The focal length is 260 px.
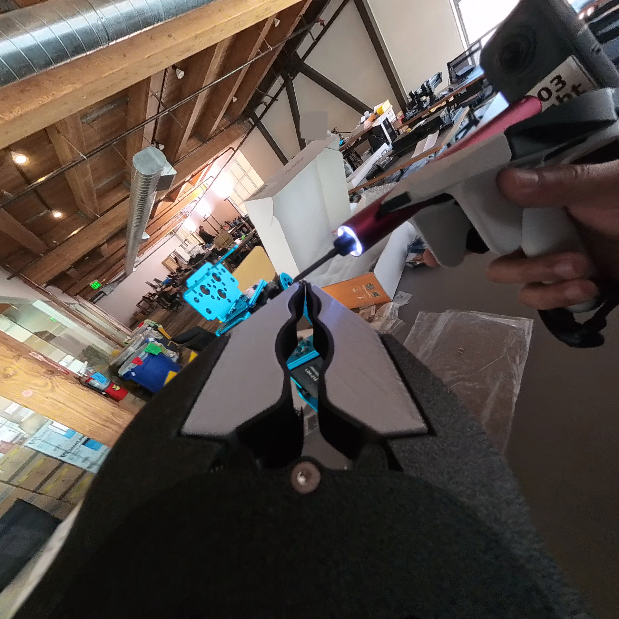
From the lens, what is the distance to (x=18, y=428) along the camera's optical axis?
293.3 centimetres

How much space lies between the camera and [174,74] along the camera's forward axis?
13.699 feet

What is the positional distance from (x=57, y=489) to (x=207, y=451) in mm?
4790

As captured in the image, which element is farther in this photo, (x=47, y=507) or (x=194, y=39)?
(x=47, y=507)

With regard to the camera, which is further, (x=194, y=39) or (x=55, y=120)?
(x=194, y=39)

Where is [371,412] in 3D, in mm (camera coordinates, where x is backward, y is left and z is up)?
(-68, -16, -27)

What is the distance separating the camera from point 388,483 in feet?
0.166

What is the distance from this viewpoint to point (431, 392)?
0.243 ft

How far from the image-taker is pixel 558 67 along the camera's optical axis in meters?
0.162

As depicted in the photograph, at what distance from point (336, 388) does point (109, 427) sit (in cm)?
282.5

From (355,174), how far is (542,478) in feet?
10.336

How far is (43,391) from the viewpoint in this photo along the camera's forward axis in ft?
6.289

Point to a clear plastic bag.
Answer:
[469, 355]

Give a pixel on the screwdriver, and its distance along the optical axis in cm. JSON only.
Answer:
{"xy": [368, 224], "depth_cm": 13.7}

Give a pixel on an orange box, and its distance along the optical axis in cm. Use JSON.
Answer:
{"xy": [355, 291], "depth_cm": 59.5}

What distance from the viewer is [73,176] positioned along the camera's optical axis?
13.361 ft

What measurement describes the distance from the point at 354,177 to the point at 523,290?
3084 millimetres

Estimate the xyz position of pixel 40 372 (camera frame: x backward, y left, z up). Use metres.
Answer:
(-1.908, 1.974, -0.463)

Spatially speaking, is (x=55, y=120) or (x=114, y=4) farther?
(x=55, y=120)

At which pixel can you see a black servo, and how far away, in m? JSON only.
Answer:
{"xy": [306, 365], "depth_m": 0.217}

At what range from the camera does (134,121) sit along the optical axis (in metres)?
4.159

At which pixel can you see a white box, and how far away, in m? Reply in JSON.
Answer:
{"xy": [294, 214], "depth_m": 0.693}
